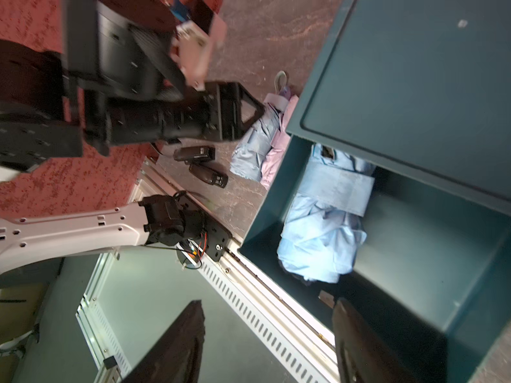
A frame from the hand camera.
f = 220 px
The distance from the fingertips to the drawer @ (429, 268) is 173 millimetres.
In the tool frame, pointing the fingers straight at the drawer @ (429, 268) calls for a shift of 143 millimetres to the right and 55 millimetres down.
